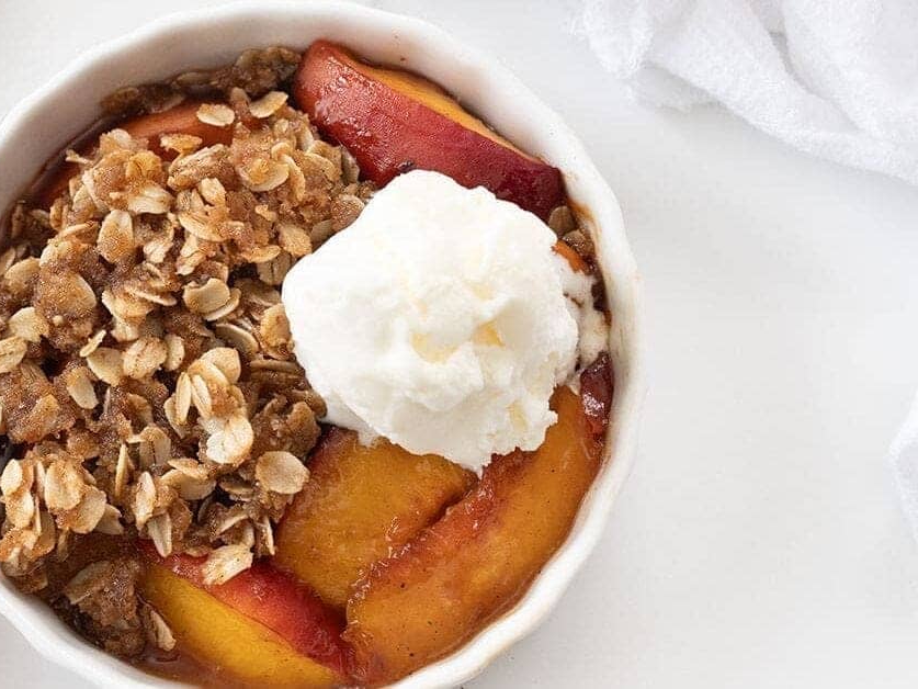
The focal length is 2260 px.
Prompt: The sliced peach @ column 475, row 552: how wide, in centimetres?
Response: Approx. 2.0 centimetres

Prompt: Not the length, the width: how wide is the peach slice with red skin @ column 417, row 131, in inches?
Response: Approx. 0.8 inches

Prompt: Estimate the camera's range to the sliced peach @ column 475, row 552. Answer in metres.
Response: Approx. 0.417 metres

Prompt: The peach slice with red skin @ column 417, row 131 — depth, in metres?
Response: Approx. 0.429 metres

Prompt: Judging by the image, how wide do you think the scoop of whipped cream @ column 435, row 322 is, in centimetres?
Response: Approx. 5.1 centimetres

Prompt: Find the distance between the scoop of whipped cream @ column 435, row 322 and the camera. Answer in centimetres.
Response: Approx. 39.7 centimetres

